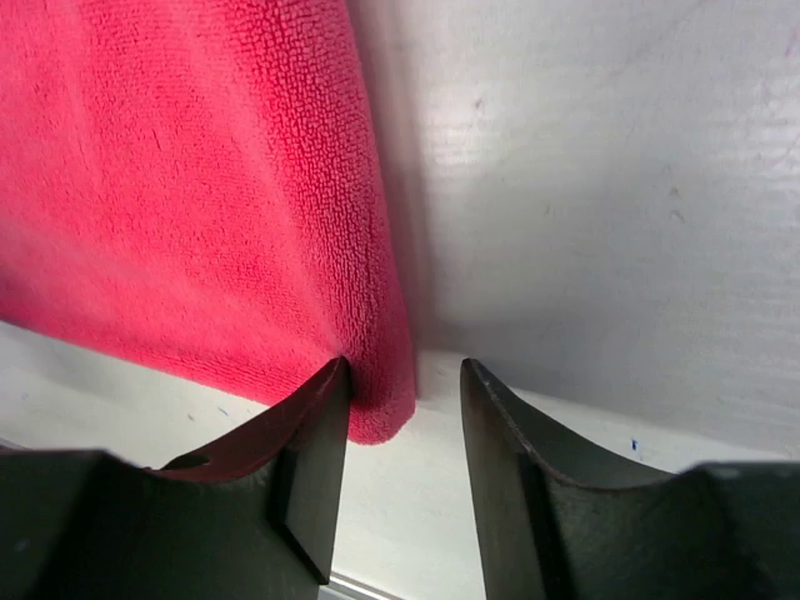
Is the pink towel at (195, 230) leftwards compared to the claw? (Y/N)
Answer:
Y
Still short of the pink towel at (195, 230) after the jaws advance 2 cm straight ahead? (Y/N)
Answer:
Y
